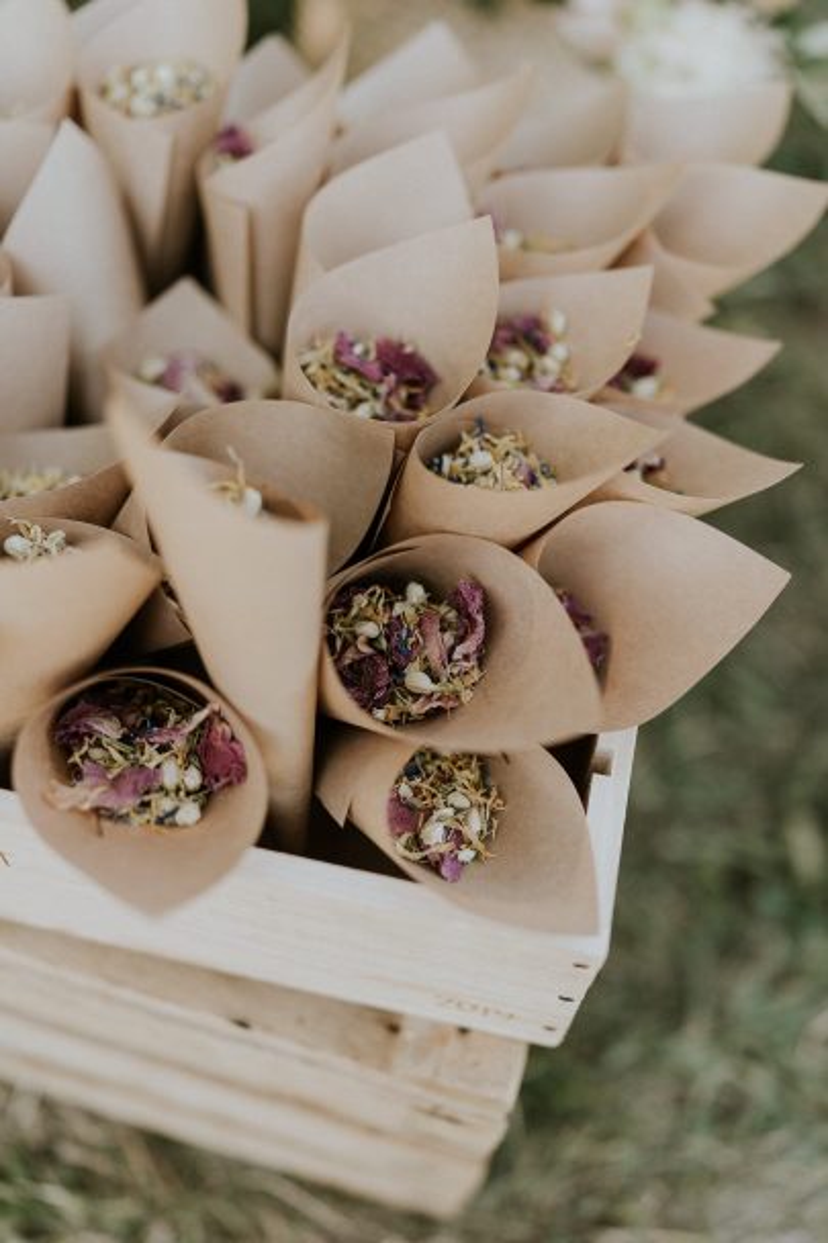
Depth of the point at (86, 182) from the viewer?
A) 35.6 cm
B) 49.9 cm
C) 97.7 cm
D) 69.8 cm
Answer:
D
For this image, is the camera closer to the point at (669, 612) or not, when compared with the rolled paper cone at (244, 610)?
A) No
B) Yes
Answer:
A
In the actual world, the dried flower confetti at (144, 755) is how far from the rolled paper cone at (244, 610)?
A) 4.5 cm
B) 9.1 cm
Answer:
B
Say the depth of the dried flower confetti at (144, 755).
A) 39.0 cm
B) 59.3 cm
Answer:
B
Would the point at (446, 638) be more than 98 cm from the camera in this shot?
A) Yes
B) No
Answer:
B
